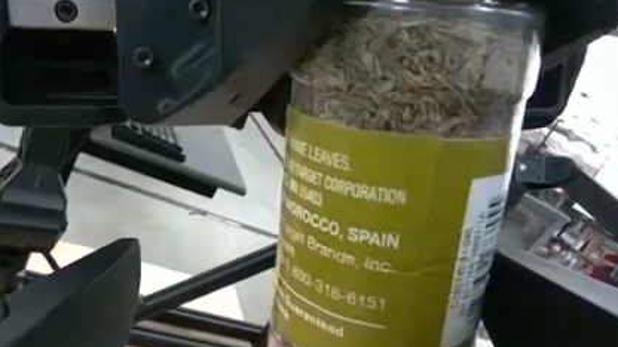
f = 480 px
Judging by eye, pixel x=116, y=304 is 90 mm from the camera.
Looking through the camera, the spice jar at x=401, y=200 is about 77 mm away.
The offset in depth of pixel x=161, y=97 relative to pixel x=443, y=292 is 27 mm.
From the viewpoint of this photo, pixel x=609, y=21 is 78 mm away.
